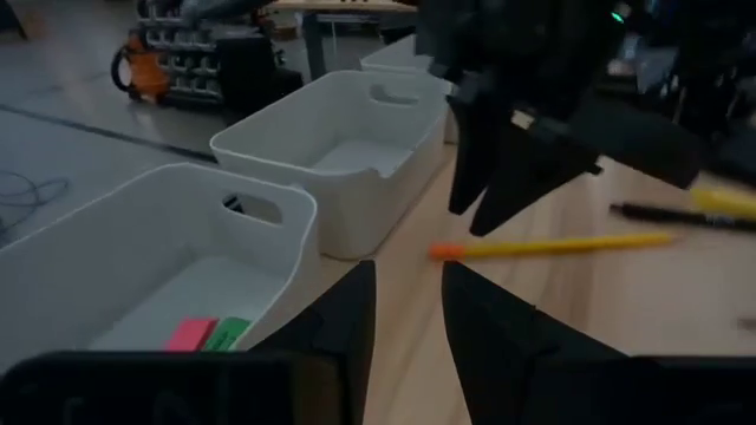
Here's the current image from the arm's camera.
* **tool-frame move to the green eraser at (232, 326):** 4.0 inches to the left, 3.5 inches down and 4.0 inches forward
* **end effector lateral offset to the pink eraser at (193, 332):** 4.9 inches to the left
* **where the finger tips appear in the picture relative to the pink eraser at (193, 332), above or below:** above
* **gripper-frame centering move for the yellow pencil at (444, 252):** 1.5 inches to the right and 2.7 inches down
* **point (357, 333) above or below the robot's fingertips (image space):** below
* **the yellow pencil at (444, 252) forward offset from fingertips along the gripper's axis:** 6.4 inches
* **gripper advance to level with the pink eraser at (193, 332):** 3.8 inches
